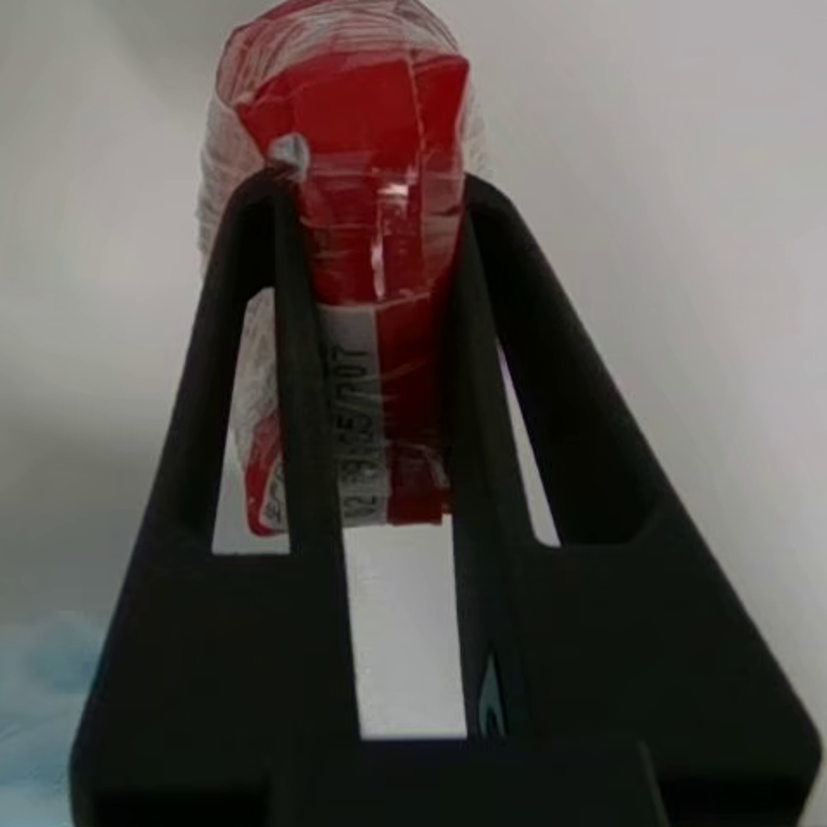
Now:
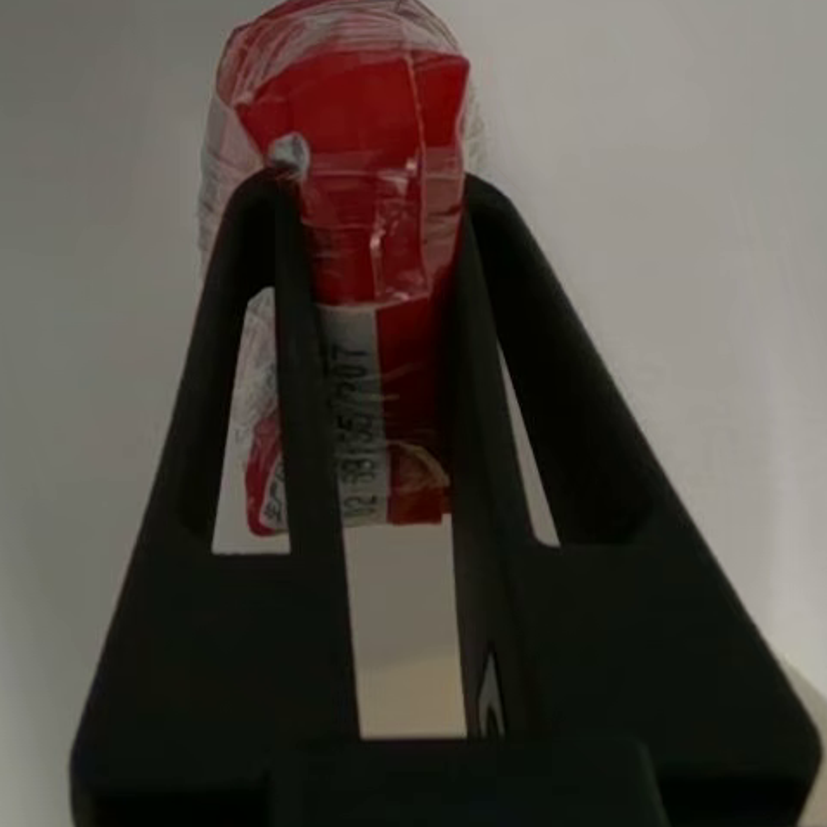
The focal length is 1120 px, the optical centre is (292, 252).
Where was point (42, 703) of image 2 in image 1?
out of view
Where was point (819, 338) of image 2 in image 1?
out of view
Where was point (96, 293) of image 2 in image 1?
out of view
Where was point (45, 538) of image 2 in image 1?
out of view
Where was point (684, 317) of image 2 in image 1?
out of view
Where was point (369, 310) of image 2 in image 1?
moved
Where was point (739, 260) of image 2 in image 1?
out of view
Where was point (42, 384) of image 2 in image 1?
out of view
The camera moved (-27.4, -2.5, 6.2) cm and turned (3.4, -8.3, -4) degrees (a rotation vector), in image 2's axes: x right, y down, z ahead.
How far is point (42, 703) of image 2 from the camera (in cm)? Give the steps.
Same point in image 1: out of view, so can't triangulate
Estimated depth: about 25.6 cm
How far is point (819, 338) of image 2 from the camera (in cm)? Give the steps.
Same point in image 1: out of view, so can't triangulate
Estimated depth: about 23.5 cm
